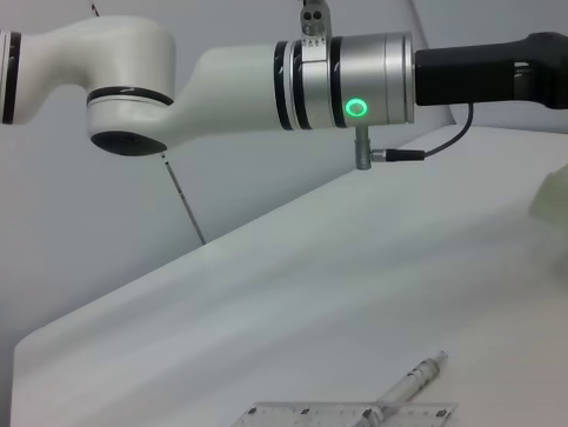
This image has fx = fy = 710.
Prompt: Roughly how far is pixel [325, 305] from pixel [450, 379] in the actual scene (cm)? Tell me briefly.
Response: approx 16.8 cm

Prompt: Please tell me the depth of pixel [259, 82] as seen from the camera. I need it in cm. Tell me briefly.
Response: The depth is 41.6 cm.

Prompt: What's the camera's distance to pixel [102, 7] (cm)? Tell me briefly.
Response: 78.5 cm from the camera.

